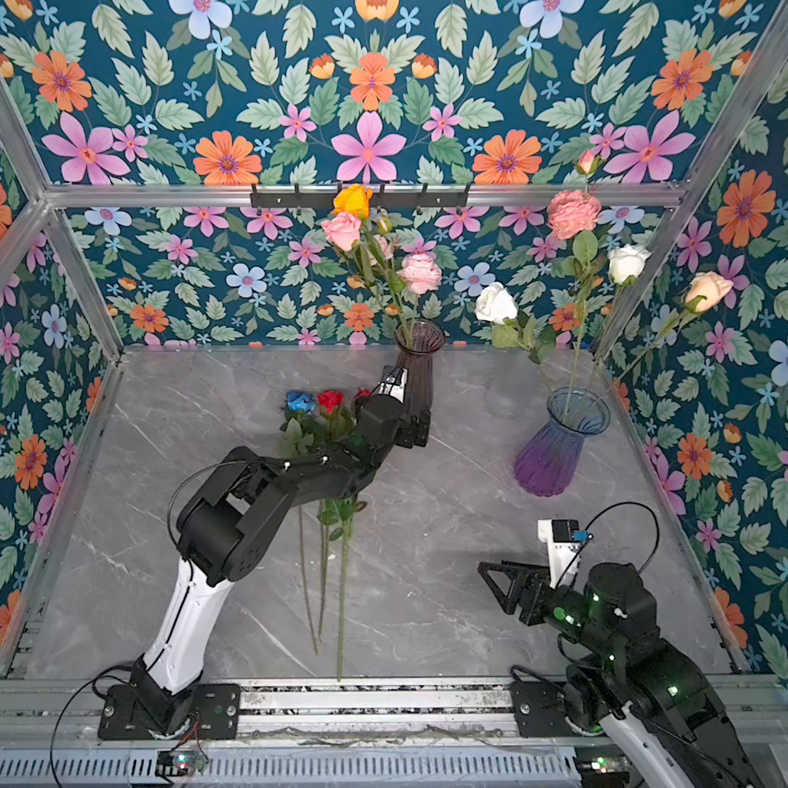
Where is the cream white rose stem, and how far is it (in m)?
(707, 288), 0.718 m
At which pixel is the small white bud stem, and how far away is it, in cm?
(627, 262), 74.7 cm
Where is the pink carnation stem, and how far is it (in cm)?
(576, 217), 75.8 cm
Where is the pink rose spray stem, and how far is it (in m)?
(345, 232), 0.804 m
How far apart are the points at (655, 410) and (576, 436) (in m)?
0.39
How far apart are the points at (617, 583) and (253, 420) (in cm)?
71.8
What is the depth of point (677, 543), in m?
0.97
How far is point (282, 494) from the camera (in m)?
0.56
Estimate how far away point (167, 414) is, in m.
1.10
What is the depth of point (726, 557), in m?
0.89
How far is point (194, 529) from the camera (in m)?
0.57
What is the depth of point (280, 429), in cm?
106.9
